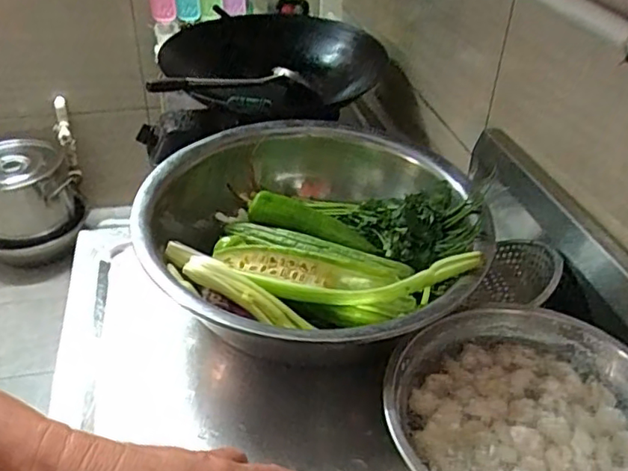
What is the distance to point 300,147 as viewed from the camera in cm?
89.1

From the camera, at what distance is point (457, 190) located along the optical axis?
0.803 meters

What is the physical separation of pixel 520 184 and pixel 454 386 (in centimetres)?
45.6

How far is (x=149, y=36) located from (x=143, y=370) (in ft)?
4.577

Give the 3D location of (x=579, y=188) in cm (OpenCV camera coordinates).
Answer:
(33.6, -6.0, 75.4)

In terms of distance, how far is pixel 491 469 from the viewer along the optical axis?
53.9cm

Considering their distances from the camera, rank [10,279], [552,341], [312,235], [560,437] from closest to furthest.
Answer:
[560,437] < [552,341] < [312,235] < [10,279]

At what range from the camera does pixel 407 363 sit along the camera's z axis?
611mm

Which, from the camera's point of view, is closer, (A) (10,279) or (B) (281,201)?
(B) (281,201)

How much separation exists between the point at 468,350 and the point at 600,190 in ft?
0.857

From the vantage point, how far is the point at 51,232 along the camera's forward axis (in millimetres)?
2070

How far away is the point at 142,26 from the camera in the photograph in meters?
1.935

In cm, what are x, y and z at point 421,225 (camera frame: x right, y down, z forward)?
(14.3, -1.3, 79.3)

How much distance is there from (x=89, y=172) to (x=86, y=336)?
165.2 cm

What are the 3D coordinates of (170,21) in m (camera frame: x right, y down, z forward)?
(-0.464, -0.690, 1.916)

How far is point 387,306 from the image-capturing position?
0.699 metres

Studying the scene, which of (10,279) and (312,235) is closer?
(312,235)

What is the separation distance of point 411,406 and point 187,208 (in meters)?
0.445

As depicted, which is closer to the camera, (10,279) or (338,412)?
(338,412)

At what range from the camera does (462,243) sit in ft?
2.408

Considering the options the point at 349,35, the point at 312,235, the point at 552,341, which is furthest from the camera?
the point at 349,35

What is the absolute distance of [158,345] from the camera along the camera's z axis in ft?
2.837

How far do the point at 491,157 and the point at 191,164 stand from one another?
476 mm
